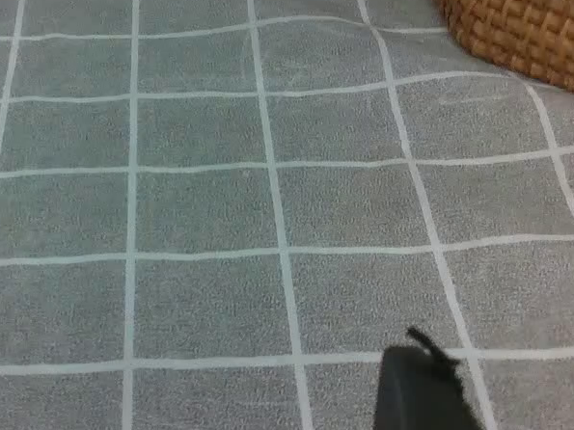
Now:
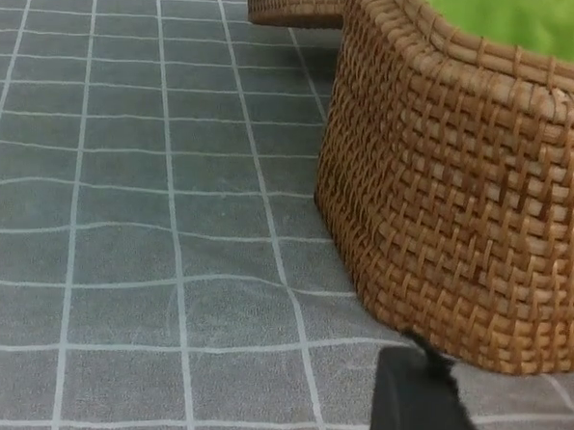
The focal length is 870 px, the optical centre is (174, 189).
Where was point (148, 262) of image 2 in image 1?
[217, 8]
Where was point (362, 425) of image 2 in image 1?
[453, 160]
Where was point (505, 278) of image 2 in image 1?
out of view
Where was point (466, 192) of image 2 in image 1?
out of view
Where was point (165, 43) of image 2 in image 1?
out of view
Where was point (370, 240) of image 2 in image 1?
out of view
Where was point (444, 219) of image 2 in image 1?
out of view
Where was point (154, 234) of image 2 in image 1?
out of view
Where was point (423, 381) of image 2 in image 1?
on the gripper
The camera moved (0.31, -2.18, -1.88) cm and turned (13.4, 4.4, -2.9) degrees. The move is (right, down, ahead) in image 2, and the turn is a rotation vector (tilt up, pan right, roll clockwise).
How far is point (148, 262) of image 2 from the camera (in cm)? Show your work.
Match in image 1: (217, 8)
Lens distortion: small
With the camera's turn undone = (217, 8) rotated by (-13.4, -4.4, 2.9) degrees = (153, 215)
Disparity in y = 215 - 262 = -47 px
Pixels from centre = 215 - 189 = 26 px
Depth = (focal length × move down - pixels from centre × move ahead) / disparity = (870 × (-2.18) - 26 × (-1.88)) / (-47) = (-1896.6 - (-48.88)) / (-47) = -1847.72 / (-47) = 39.3 cm
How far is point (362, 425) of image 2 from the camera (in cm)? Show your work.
Match in image 1: (453, 160)
Lens distortion: small
With the camera's turn undone = (453, 160) rotated by (-13.4, -4.4, 2.9) degrees = (382, 377)
Disparity in y = 377 - 425 = -48 px
Pixels from centre = 377 - 189 = 188 px
Depth = (focal length × move down - pixels from centre × move ahead) / disparity = (870 × (-2.18) - 188 × (-1.88)) / (-48) = (-1896.6 - (-353.44)) / (-48) = -1543.16 / (-48) = 32.1 cm
